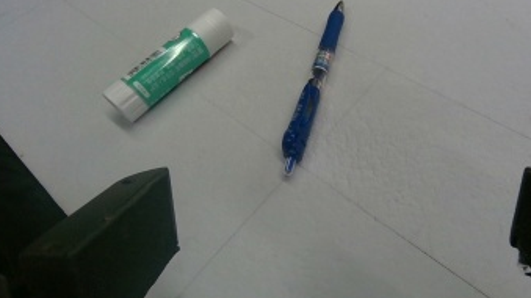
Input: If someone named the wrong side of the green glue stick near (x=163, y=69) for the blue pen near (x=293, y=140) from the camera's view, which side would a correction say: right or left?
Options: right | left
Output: right
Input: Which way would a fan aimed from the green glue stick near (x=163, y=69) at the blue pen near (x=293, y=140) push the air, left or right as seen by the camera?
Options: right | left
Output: right
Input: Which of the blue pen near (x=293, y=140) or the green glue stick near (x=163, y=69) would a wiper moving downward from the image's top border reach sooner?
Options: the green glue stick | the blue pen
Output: the green glue stick
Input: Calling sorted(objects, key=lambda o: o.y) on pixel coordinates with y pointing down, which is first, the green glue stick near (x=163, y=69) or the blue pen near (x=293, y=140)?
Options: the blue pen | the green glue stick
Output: the green glue stick
